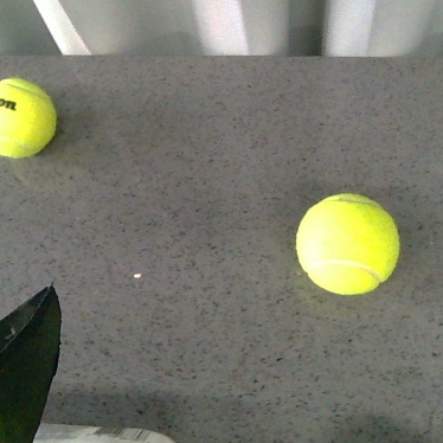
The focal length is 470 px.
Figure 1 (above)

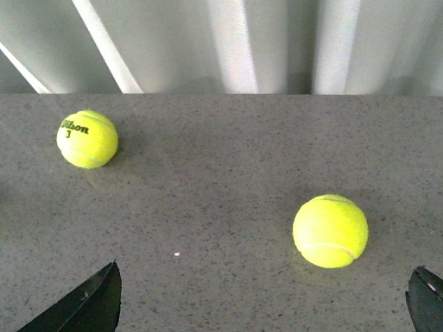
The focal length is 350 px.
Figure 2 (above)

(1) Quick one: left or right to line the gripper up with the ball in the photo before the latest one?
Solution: Right.
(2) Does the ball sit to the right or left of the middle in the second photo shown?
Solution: Right.
